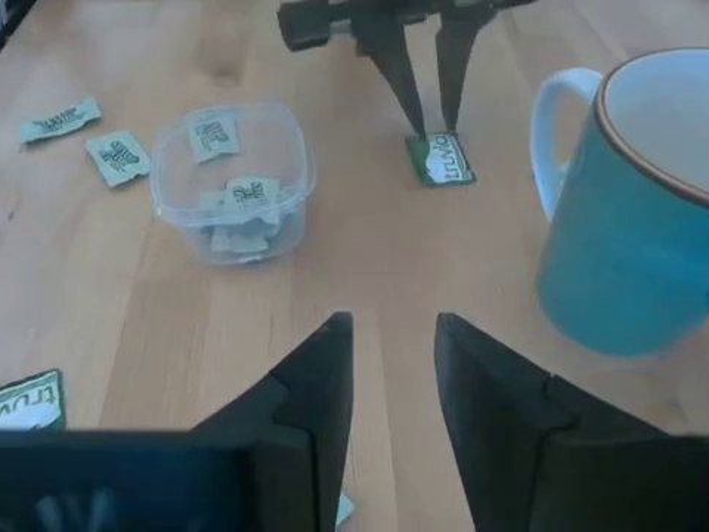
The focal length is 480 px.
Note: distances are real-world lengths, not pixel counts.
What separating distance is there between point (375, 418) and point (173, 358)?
0.361 ft

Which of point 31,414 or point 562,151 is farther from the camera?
point 562,151

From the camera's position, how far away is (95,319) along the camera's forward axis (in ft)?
0.865

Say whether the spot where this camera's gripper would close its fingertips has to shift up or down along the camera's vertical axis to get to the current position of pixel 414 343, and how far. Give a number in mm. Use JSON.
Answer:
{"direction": "down", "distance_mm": 22}

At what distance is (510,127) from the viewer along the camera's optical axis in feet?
1.161

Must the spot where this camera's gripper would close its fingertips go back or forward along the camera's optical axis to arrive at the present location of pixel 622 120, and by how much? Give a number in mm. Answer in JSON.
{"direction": "forward", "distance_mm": 65}

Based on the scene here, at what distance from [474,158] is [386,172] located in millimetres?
64

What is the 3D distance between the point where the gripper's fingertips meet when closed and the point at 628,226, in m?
0.122

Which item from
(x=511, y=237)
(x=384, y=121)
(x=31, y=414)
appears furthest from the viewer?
(x=384, y=121)

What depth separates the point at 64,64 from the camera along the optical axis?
42.4cm

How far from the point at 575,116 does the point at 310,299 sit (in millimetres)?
250

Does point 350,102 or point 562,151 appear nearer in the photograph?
point 562,151

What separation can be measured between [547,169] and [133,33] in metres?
0.409

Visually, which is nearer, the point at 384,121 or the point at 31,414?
the point at 31,414

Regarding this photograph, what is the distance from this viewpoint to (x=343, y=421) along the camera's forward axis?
0.090 metres

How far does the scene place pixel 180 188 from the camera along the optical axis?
278 mm

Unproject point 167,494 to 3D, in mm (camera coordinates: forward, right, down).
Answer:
(33, -13, 16)

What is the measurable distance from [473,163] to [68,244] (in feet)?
0.889

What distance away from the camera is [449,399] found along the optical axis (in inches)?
3.72

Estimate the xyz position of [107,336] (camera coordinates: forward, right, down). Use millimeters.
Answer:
(257, -135, 38)

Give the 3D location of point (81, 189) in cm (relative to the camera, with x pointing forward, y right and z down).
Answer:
(32.6, -18.8, -5.3)

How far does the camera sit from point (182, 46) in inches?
17.17

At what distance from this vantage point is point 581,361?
0.243 metres

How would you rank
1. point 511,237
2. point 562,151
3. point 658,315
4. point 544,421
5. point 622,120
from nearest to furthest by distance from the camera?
point 544,421 < point 622,120 < point 658,315 < point 511,237 < point 562,151

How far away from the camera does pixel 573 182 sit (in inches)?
8.10

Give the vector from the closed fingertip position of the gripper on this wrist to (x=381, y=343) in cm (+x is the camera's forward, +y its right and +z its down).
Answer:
(14.2, 0.5, 2.2)

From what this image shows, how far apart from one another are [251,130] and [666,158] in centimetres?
23.1
